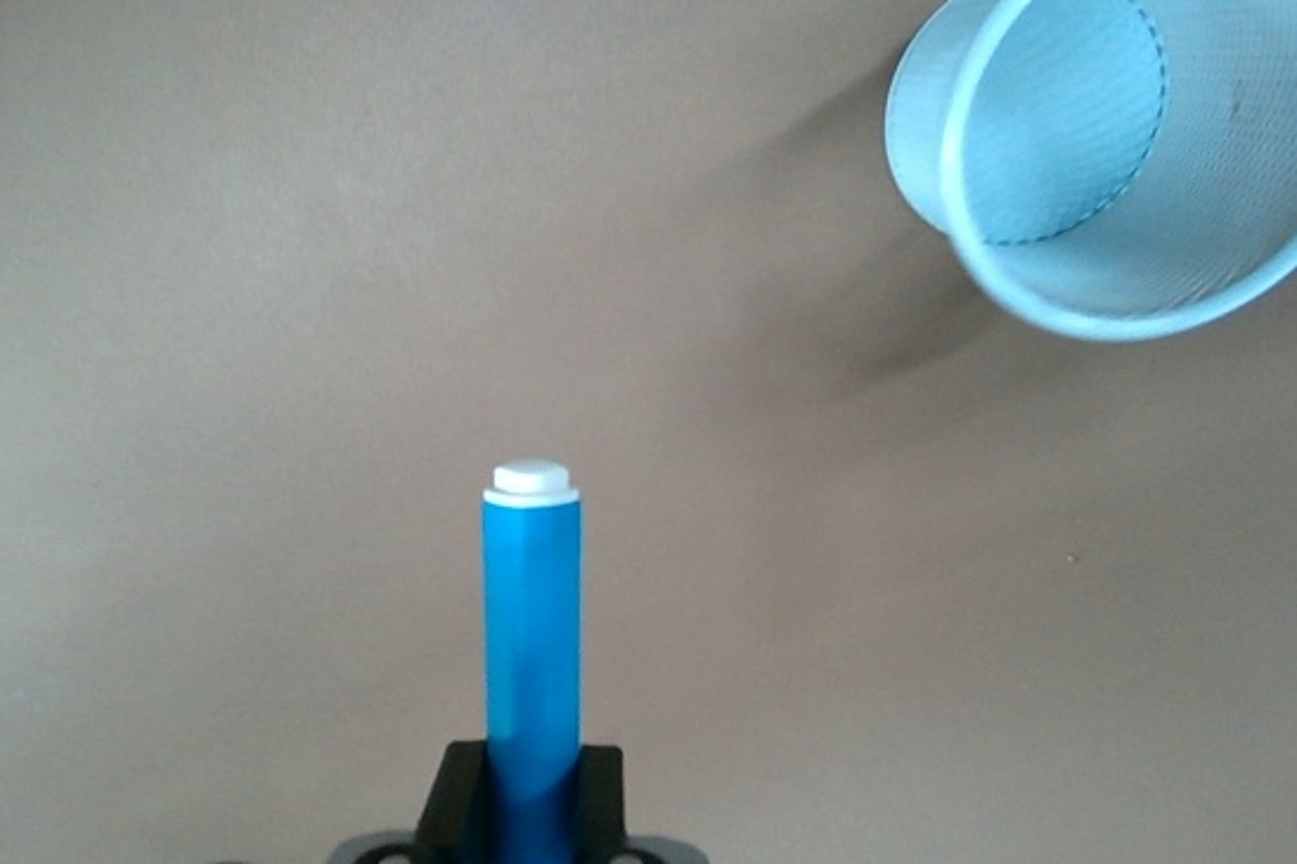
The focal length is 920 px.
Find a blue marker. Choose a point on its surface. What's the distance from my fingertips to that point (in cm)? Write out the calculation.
Where the fingertips would meet: pixel (539, 801), depth ~ 16.4 cm
Blue marker: pixel (533, 521), depth ~ 13.9 cm
Forward = object depth - fingertip depth = 13.9 - 16.4 = -2.5 cm
Right of the fingertips ~ 0.1 cm
Down from the fingertips ~ -5.2 cm
Distance = sqrt(forward**2 + right**2 + down**2) = sqrt((-2.5)**2 + 0.1**2 + (-5.2)**2) = 5.8 cm
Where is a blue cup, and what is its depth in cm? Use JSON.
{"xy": [1118, 121], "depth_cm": 27.5}
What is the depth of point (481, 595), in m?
0.381
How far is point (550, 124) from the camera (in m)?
0.302
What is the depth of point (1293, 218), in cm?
20.1
